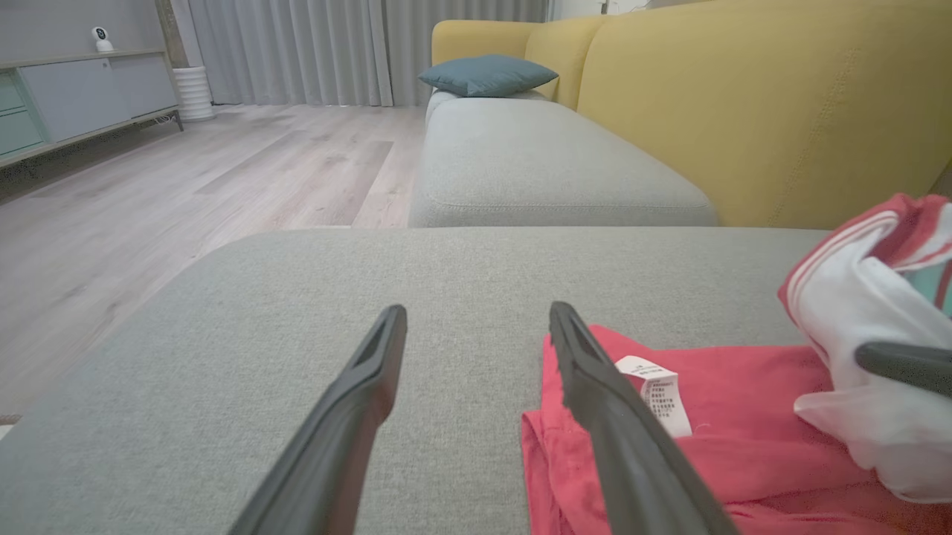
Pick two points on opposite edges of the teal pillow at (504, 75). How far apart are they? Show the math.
True size ≈ 64.7 cm
Edge pixels: (419, 75), (558, 75)
Size in pixels = 558 − 419 = 139 px
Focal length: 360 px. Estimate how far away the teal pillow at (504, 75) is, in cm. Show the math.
Depth = focal length × true size ÷ size in pixels = 360 × 64.7 ÷ 139 = 167.6 cm
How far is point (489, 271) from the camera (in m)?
0.34
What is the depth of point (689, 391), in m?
0.21
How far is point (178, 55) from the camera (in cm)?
249.1
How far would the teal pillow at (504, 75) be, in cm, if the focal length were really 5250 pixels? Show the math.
Depth = focal length × true size ÷ size in pixels = 5250 × 64.7 ÷ 139 = 2443.7 cm
